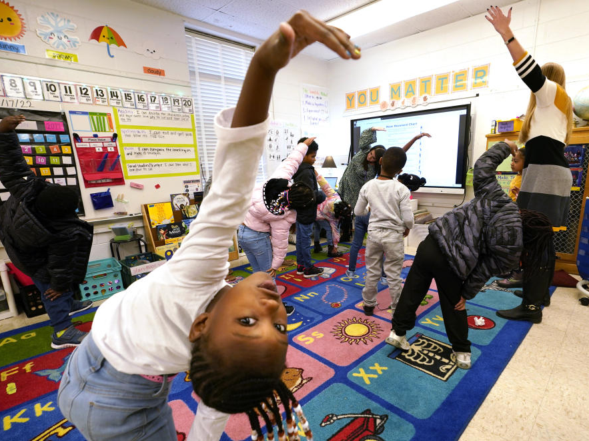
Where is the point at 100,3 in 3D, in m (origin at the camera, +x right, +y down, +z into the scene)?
(-1.93, -2.16, 2.89)

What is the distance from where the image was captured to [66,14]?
2730mm

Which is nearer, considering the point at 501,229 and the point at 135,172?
the point at 501,229

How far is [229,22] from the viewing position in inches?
144

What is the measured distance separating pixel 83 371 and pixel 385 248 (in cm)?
190

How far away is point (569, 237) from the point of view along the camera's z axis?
116 inches

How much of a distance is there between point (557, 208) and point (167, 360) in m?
2.59

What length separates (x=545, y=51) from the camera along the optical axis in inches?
125

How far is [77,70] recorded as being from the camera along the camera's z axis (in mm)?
2841

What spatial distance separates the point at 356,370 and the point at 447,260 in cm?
84

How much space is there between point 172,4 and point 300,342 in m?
3.68

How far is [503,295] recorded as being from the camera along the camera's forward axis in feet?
8.58

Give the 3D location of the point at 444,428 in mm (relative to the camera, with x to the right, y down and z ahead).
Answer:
(692, 960, 1327)

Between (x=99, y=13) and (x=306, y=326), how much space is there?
3.59 metres

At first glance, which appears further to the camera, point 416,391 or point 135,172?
point 135,172

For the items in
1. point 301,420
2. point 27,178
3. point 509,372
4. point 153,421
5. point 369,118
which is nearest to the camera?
point 301,420

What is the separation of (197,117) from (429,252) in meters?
3.35

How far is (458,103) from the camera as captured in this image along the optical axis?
381cm

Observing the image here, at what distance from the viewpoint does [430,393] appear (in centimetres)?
154

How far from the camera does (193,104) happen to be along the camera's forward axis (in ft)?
12.1

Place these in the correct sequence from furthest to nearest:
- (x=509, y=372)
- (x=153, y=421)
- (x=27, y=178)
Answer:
(x=27, y=178) → (x=509, y=372) → (x=153, y=421)

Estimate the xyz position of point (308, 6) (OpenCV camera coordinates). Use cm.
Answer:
(16, -248, 336)

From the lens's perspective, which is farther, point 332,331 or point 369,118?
point 369,118
